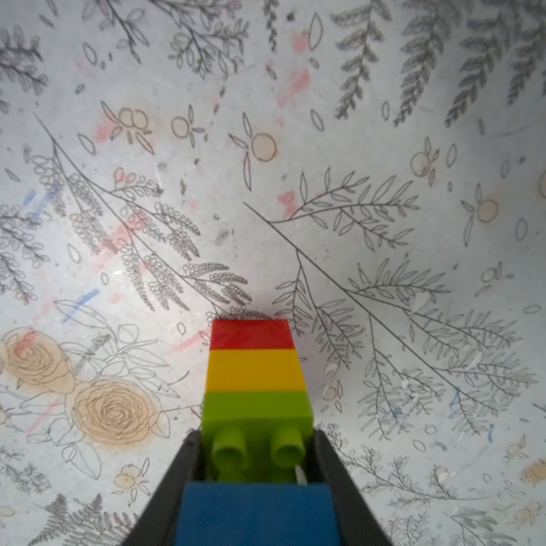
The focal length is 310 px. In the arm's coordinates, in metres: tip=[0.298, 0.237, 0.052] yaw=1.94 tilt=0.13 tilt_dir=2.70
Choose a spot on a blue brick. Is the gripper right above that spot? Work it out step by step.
Blue brick: at (256, 514)
Going straight down, the gripper lands at: (257, 447)
Error right in the picture ≈ -0.003 m
Error up in the picture ≈ 0.015 m (as if seen from straight overhead; perspective puts the point's pixel below the landing spot)
Picture right, in the arm's axes = (cos(yaw), sin(yaw)) = (cos(1.94), sin(1.94)) = (-0.361, 0.933)
Picture up, in the arm's axes = (-sin(yaw), cos(yaw)) = (-0.933, -0.361)
Move = error right × picture right + error up × picture up = -0.003 × (-0.361, 0.933) + 0.015 × (-0.933, -0.361) = (-0.013, -0.008) m
Target = tip + move = (0.298, 0.237) + (-0.013, -0.008) = (0.285, 0.229) m
Distance to move = √((-0.013)² + (-0.008)²) = 0.015 m
Lined up (within 0.02 m)? 0.015 < 0.02, so yes
